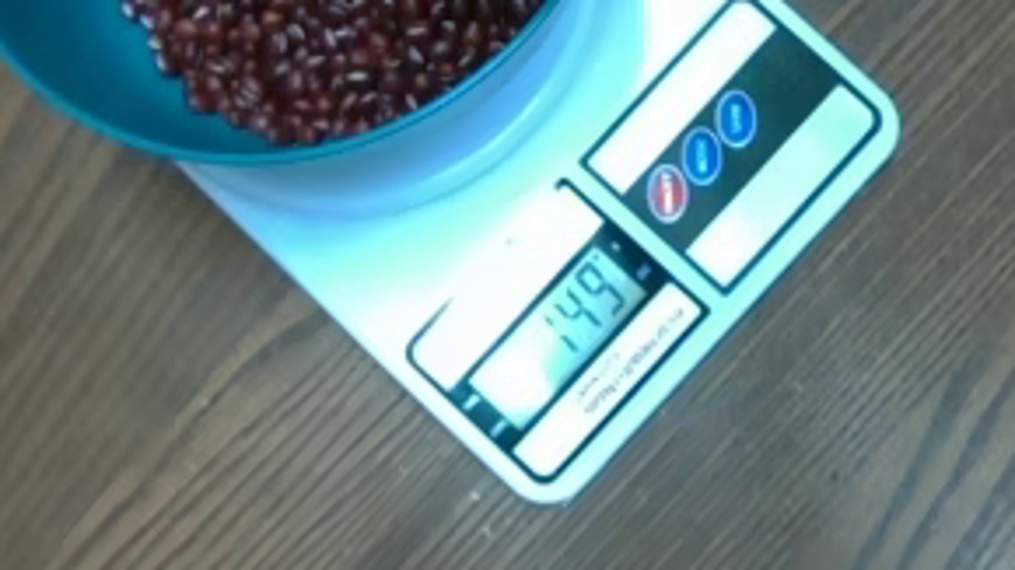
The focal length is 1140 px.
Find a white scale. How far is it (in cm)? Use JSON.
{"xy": [537, 250], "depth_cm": 32.1}
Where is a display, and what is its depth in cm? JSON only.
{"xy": [593, 302], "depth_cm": 32.1}
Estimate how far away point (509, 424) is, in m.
0.32
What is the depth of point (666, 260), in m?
0.32
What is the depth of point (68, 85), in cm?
27.4
